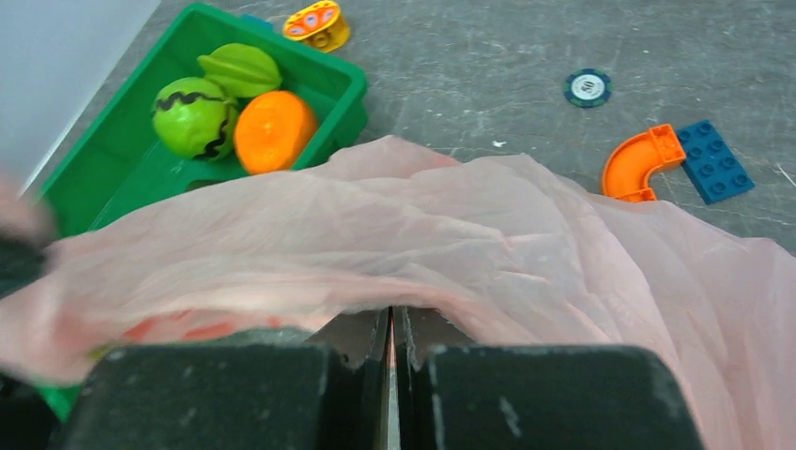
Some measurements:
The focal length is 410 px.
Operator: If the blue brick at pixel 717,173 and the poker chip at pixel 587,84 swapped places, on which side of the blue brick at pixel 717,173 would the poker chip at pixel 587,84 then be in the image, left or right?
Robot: Right.
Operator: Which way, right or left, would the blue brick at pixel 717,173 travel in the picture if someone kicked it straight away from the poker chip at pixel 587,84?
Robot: Right.
